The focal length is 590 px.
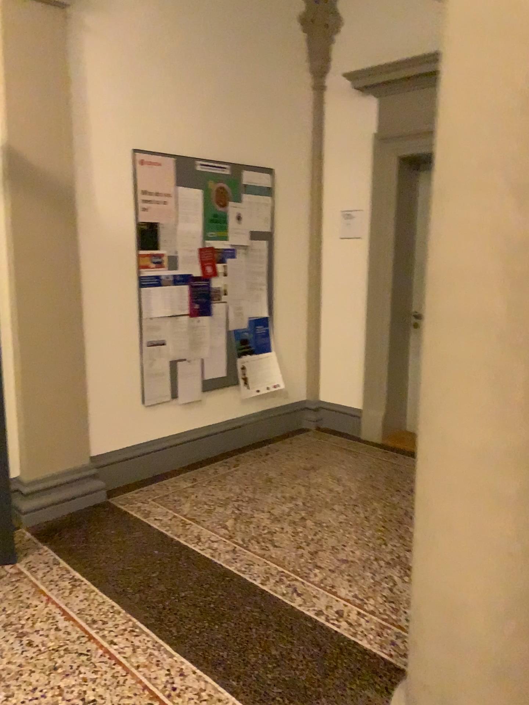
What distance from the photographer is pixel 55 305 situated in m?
3.31

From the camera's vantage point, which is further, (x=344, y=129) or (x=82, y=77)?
(x=344, y=129)

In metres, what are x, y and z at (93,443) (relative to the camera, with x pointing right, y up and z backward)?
(-1.05, -0.61, -3.63)

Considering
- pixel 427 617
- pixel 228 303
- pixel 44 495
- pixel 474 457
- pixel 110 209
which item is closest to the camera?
pixel 474 457

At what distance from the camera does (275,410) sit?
476 cm

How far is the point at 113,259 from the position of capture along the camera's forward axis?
3627mm

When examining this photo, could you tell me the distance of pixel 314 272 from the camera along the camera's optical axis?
4.86 metres

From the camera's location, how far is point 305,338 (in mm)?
4906

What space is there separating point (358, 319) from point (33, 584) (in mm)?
2932

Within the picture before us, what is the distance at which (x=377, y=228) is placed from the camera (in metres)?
4.40

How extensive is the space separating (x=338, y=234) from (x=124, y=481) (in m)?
2.50

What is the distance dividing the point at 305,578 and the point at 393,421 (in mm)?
2163

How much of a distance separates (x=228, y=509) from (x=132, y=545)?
620 millimetres

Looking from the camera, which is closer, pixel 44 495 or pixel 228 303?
pixel 44 495

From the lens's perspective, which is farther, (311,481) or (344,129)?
(344,129)

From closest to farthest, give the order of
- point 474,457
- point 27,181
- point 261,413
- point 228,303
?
point 474,457 → point 27,181 → point 228,303 → point 261,413

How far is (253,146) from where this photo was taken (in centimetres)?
436

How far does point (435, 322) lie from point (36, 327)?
2.45 m

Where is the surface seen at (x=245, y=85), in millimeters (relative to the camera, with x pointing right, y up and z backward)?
(-131, 1869, -4223)

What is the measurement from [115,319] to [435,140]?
8.92 feet

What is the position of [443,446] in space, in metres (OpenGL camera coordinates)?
(0.43, -0.24, -1.39)

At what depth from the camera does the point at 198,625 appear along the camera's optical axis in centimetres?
235

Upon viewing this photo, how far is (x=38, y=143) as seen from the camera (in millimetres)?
3115
